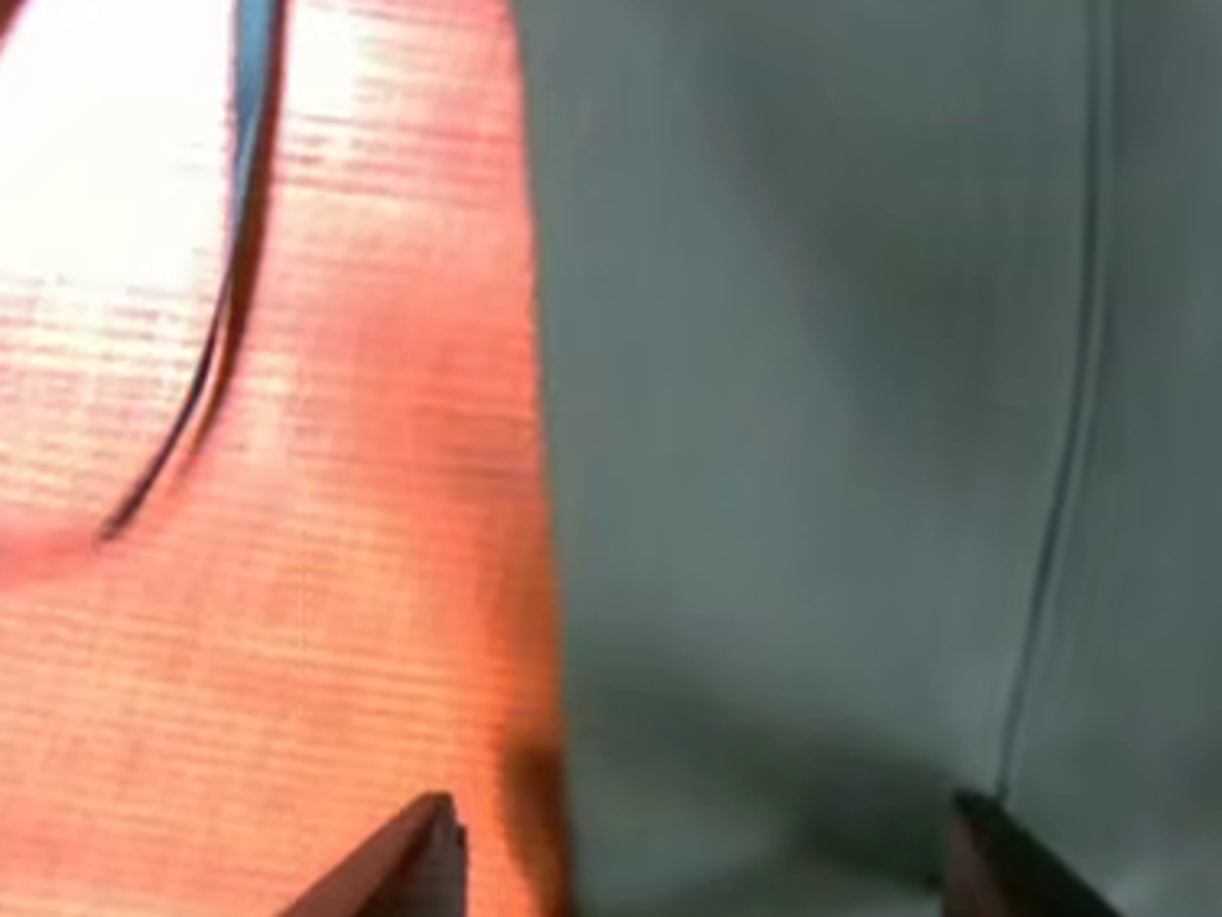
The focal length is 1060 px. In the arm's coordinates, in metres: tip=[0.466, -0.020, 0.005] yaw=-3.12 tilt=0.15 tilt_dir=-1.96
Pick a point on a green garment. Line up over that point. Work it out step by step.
Green garment: pixel (1148, 222)
Going straight down, the gripper lands at: (697, 777)
Offset right in the image: about 0.037 m
Offset up in the image: about 0.054 m
Image right, in the arm's axes = (cos(yaw), sin(yaw)) = (cos(-3.12), sin(-3.12)) = (-1.000, -0.022)
Image up, in the arm's axes = (-sin(yaw), cos(yaw)) = (0.022, -1.000)
Move = offset right * image right + offset up * image up = 0.037 * (-1.000, -0.022) + 0.054 * (0.022, -1.000) = (-0.036, -0.055) m
Target = tip + move = (0.466, -0.020) + (-0.036, -0.055) = (0.430, -0.075) m
Length of the move = sqrt((-0.036)^2 + (-0.055)^2) = 0.066 m
Lined up already (within 0.02 m)? 0.066 >= 0.02, so no
